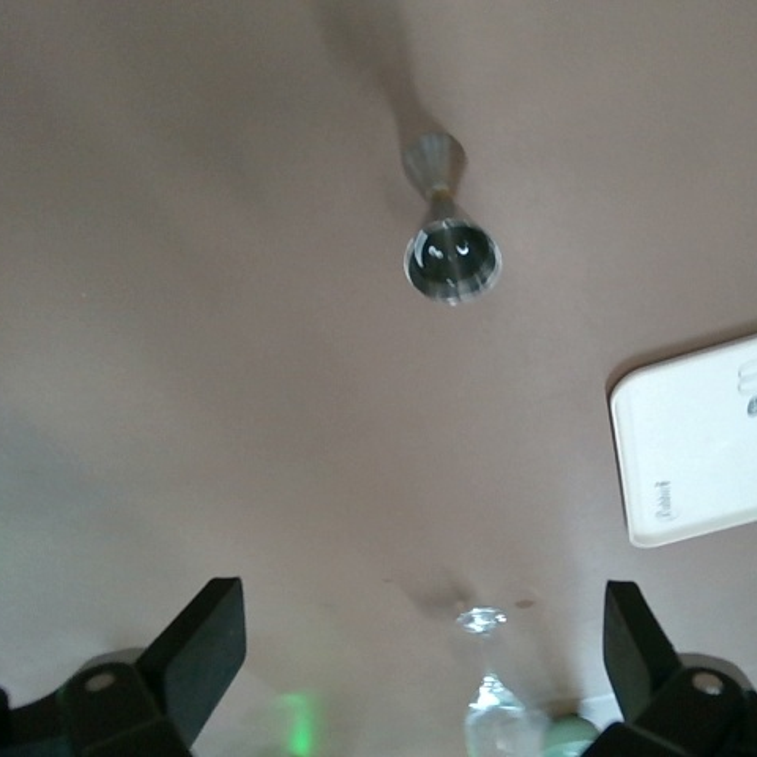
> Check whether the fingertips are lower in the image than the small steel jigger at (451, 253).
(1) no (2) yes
(2) yes
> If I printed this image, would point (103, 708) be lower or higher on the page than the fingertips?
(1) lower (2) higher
(1) lower
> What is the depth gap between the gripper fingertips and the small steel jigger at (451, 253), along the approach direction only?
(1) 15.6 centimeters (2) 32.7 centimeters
(1) 15.6 centimeters
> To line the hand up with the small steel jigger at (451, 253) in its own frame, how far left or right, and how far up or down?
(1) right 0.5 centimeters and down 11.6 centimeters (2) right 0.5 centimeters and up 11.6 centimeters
(2) right 0.5 centimeters and up 11.6 centimeters
